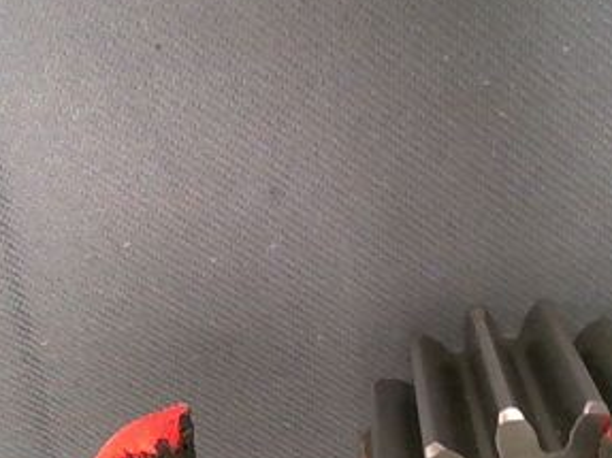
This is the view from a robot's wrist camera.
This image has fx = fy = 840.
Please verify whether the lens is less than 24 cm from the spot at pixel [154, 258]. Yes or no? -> Yes
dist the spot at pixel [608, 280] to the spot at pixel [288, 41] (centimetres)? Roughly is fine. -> 6 cm
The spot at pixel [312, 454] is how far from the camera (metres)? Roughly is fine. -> 0.14 m
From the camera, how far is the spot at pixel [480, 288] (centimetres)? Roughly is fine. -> 12 cm
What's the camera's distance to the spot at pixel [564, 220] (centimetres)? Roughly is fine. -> 12 cm
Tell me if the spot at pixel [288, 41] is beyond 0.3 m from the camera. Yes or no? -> No
